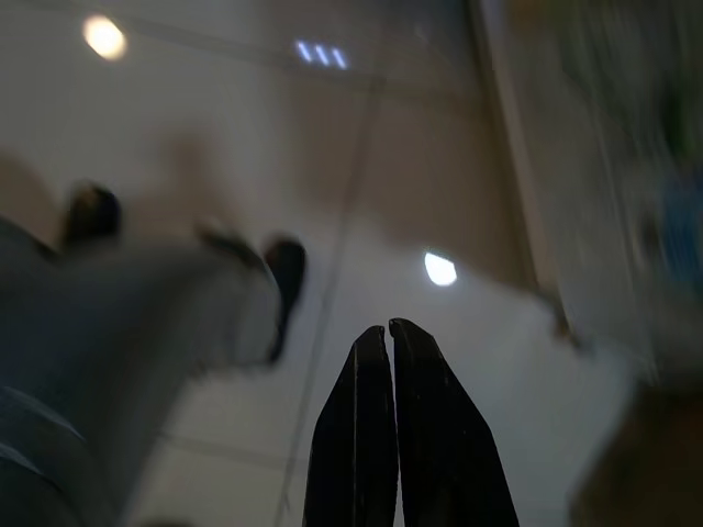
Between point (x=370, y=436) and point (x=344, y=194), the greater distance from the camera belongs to point (x=344, y=194).
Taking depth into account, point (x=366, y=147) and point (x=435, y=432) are 59.0 cm apart.
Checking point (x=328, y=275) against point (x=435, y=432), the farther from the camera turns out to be point (x=328, y=275).
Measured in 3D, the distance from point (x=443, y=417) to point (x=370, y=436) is 1.2 cm.
